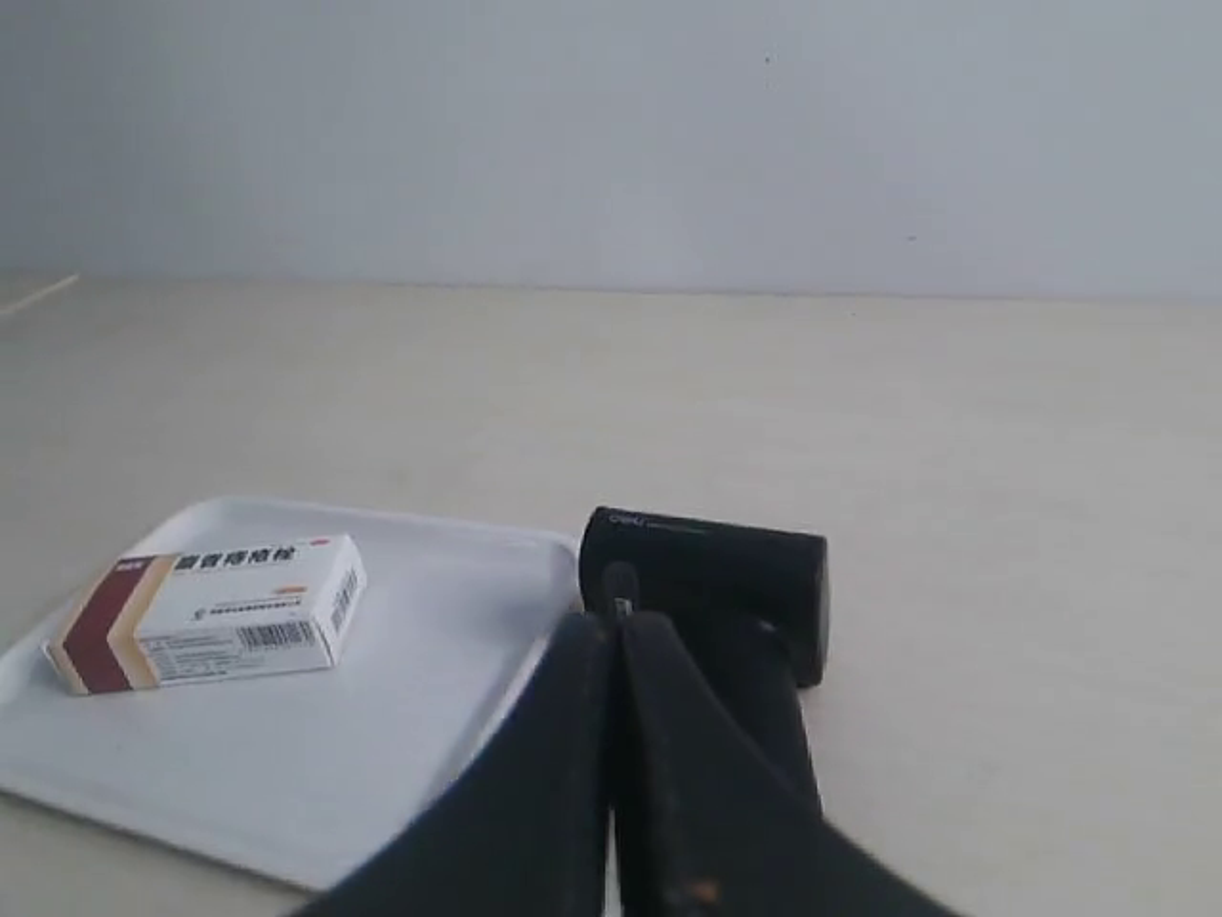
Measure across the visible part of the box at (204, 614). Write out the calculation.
True span ~ 6.3 cm
Edges: (198, 552), (212, 679)
Span in pixels = sqrt((212 - 198)**2 + (679 - 552)**2) = 128 px
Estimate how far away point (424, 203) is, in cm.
78.9
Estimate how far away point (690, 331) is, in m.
0.672
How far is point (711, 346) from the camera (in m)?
0.646
